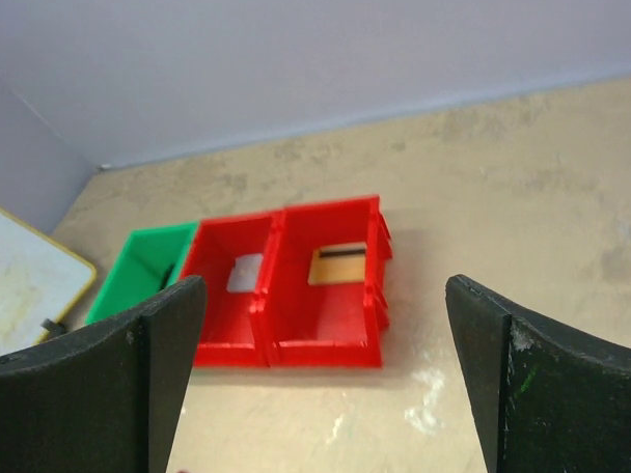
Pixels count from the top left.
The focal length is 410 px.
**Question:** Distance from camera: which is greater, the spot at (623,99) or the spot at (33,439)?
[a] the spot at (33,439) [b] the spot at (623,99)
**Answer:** b

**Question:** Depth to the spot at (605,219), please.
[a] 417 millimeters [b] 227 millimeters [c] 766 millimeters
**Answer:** a

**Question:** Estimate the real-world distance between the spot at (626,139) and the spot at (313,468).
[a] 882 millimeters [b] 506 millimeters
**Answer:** b

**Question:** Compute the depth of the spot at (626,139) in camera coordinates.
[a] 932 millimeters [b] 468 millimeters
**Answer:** b

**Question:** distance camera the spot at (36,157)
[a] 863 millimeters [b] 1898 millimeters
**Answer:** a

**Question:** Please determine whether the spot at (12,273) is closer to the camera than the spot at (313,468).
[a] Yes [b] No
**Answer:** b

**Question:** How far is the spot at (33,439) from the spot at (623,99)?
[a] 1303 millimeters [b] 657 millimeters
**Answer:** b

